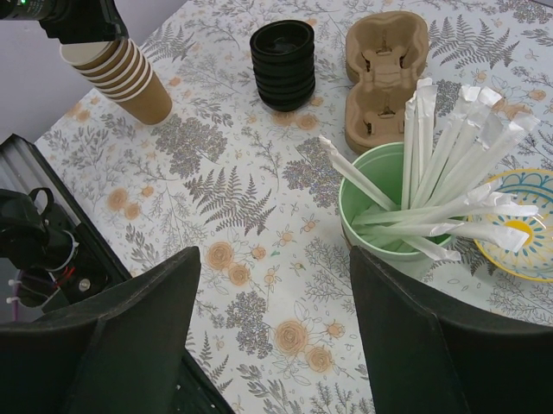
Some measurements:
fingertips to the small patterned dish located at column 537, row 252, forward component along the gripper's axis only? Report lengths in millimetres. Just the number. 123
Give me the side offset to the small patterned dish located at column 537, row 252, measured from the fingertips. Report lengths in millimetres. right 289
